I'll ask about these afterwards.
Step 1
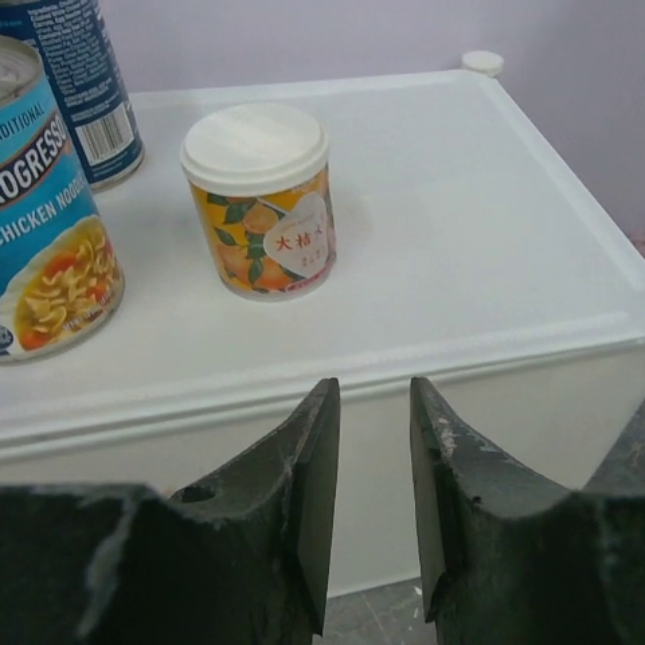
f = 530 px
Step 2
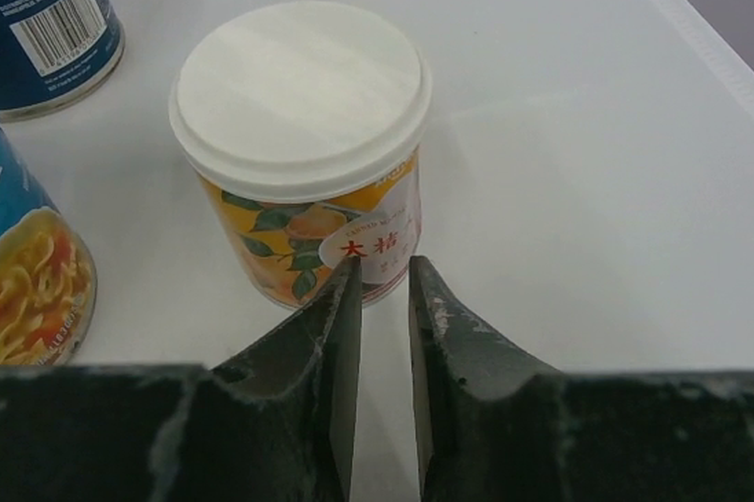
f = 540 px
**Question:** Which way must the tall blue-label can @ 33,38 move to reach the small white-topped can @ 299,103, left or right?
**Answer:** right

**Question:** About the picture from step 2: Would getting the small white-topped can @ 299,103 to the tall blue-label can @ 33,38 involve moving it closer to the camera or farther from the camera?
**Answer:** farther

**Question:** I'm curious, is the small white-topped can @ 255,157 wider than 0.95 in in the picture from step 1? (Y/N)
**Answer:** Y

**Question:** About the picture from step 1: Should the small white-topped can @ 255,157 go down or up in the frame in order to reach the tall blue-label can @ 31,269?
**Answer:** down

